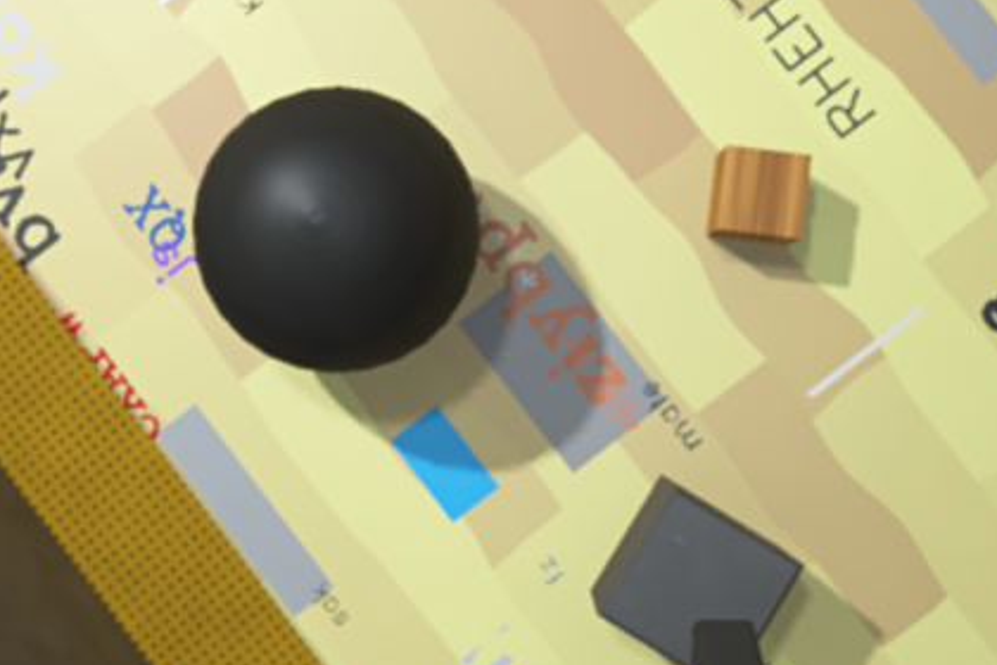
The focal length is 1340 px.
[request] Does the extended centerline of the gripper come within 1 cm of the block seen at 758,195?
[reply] No
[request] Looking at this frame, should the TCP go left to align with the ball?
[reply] Yes
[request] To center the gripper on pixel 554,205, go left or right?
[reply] Left
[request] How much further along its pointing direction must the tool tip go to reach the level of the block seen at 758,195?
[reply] 19.2 cm
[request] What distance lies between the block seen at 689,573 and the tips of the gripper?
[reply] 16.6 cm
